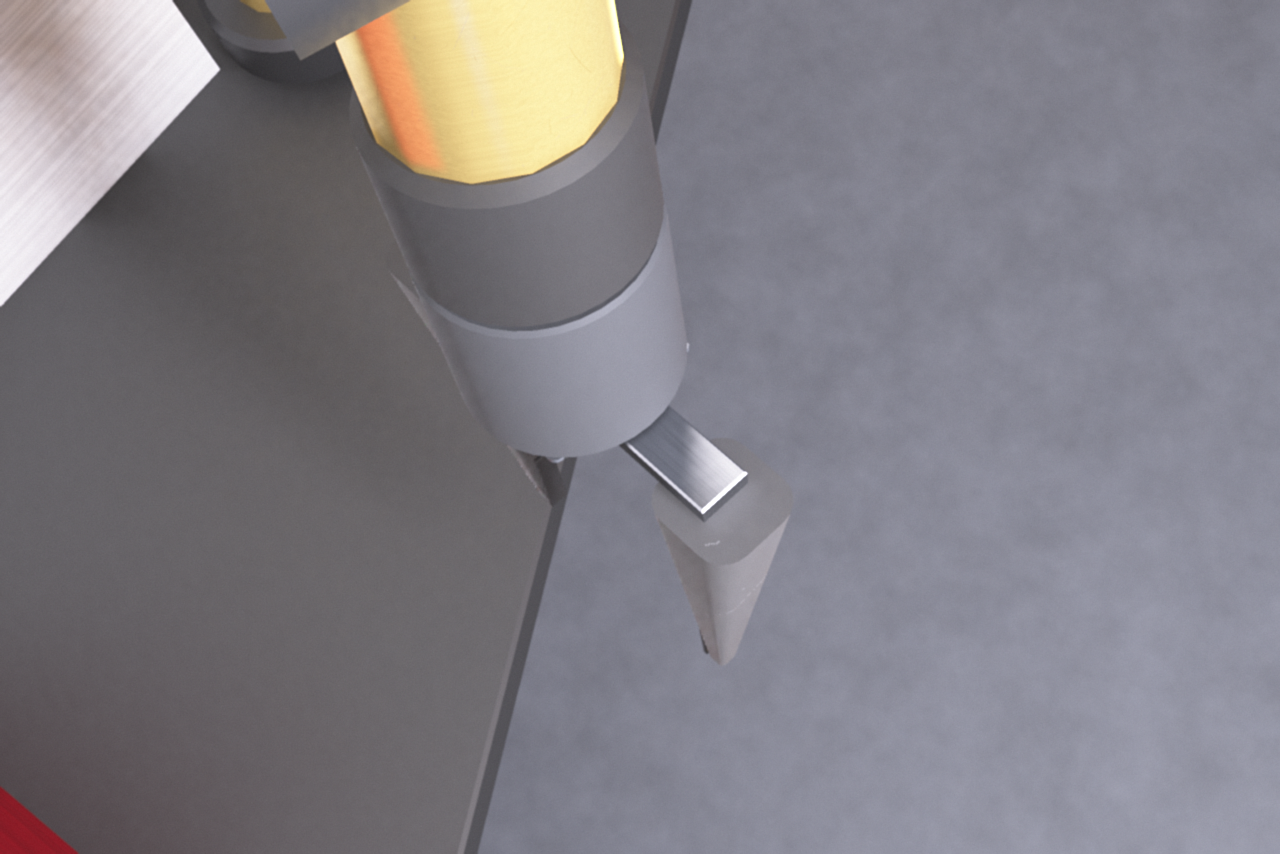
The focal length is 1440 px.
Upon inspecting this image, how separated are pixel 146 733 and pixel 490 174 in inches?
16.46

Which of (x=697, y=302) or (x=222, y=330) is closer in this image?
(x=222, y=330)

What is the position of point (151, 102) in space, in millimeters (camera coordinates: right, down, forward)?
(-226, -150, 666)

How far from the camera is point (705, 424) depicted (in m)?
1.283

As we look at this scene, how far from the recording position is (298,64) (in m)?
0.665

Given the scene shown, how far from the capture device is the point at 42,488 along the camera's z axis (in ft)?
2.083

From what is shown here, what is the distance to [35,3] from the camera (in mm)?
577

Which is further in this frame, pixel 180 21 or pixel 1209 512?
pixel 1209 512

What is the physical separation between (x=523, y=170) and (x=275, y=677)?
0.393m

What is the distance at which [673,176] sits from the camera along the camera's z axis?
1361 millimetres

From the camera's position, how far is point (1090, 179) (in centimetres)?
131.8

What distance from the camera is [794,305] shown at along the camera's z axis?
1309mm

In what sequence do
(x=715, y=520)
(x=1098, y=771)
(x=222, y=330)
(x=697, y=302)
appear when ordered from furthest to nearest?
(x=697, y=302) → (x=1098, y=771) → (x=222, y=330) → (x=715, y=520)

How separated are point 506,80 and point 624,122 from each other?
0.033 metres

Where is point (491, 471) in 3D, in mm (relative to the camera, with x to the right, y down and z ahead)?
(-64, 19, 616)

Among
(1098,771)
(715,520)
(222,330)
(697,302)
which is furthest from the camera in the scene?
(697,302)

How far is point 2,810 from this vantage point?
0.569 m

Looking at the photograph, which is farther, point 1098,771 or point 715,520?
point 1098,771

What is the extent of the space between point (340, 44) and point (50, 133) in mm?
437

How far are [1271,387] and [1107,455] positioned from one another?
0.506 feet

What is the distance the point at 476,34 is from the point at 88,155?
482 mm

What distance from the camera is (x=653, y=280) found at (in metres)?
0.307

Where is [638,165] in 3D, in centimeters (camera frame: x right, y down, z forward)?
(0.0, -5.0, 27.8)
